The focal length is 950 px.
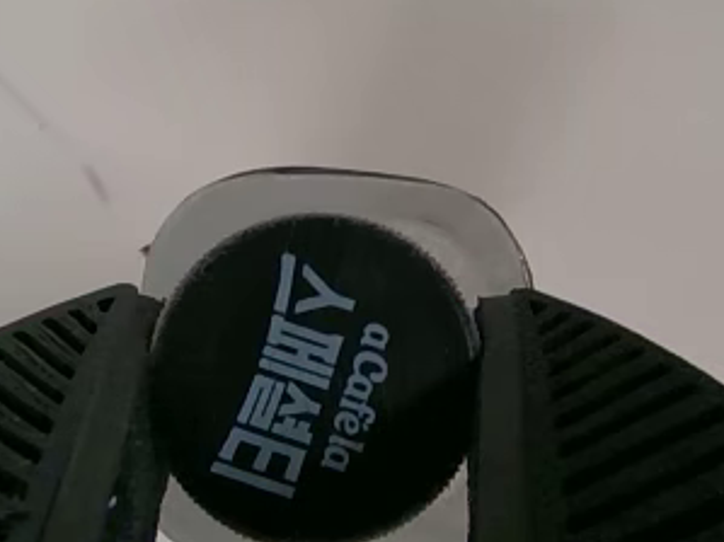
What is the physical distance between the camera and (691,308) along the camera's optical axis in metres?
0.336

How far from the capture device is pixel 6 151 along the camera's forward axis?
369 millimetres

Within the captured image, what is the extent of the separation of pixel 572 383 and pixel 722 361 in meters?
0.249

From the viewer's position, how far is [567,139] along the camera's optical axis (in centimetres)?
35.4

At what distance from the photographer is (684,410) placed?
9.7cm

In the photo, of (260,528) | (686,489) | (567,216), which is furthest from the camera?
(567,216)

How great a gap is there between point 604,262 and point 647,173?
0.039m

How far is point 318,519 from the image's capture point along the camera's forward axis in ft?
0.365

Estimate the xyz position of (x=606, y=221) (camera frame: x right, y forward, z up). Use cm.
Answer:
(9.0, 34.5, 1.8)

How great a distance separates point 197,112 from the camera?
367 millimetres

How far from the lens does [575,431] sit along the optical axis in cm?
9.6

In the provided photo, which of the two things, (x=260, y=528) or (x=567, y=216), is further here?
(x=567, y=216)

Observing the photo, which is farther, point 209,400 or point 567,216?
point 567,216

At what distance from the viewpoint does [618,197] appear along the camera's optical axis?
1.139 feet

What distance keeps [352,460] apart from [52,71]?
30.9cm

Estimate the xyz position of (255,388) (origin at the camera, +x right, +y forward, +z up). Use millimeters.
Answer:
(-12, 111, -14)

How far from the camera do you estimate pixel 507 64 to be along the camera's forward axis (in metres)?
0.363

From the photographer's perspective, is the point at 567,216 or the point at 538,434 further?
the point at 567,216

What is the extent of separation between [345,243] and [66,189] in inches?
10.90

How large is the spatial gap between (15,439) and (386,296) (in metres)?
0.043

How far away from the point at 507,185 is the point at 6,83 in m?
0.202

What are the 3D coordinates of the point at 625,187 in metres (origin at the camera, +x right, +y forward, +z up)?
(0.098, 0.348, 0.031)

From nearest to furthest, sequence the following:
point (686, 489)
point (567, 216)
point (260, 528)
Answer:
point (686, 489) → point (260, 528) → point (567, 216)
